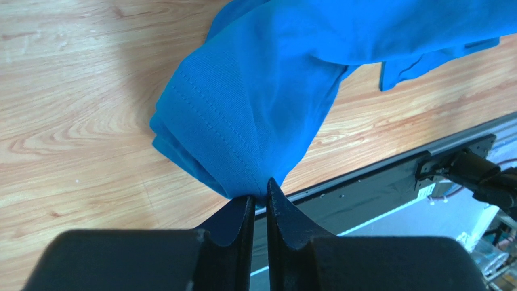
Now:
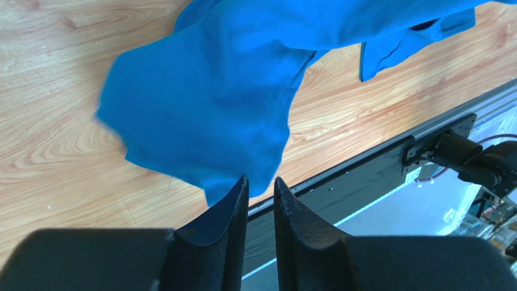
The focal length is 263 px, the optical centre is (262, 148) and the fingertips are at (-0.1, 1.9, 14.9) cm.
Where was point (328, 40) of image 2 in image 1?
[361, 55]
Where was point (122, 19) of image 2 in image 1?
[164, 11]
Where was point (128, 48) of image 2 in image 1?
[166, 39]
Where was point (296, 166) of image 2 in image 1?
[310, 169]
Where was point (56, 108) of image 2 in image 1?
[96, 88]
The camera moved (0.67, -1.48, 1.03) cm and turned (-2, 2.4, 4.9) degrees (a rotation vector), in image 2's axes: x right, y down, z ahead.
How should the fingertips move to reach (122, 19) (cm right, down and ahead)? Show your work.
Match in image 1: (164, 11)
Lens distortion: small
Without the rotation = (164, 11) rotated by (2, -2.4, -4.9) degrees = (137, 6)
Shift in x = 137 − 122 = 15 px
Pixels from centre = 137 − 262 = -125 px
Depth = (focal length × move right − pixels from centre × move ahead) / shift = (263 × 0.67 − (-125) × 1.03) / 15 = (176.21 − (-128.75)) / 15 = 304.96 / 15 = 20.3 cm
Right of the camera ≈ -10.9 cm
Down from the camera ≈ -10.1 cm
Offset = (right, down, depth) − fingertips = (-10.9, -10.1, 20.3) − (-0.1, 1.9, 14.9) = (-10.8, -12.0, 5.4) cm
Between the fingers? no
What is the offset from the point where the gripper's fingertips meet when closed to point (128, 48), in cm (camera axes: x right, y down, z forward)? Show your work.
Match in image 1: (166, 39)
Lens distortion: small
Without the rotation = (166, 39) rotated by (2, -2.4, -4.9) degrees = (142, 36)
Shift in x = 142 − 128 = 14 px
Pixels from centre = 142 − 262 = -120 px
Depth = (focal length × move right − pixels from centre × move ahead) / shift = (263 × 0.67 − (-120) × 1.03) / 14 = (176.21 − (-123.6)) / 14 = 299.81 / 14 = 21.4 cm
Right of the camera = (x − centre x) × depth / focal length = (128 − 262) × 21.4 / 263 = -10.9 cm
Down from the camera = (y − centre y) × depth / focal length = (48 − 148) × 21.4 / 263 = -8.1 cm
Offset = (right, down, depth) − fingertips = (-10.9, -8.1, 21.4) − (-0.1, 1.9, 14.9) = (-10.8, -10.0, 6.5) cm
Between the fingers? no
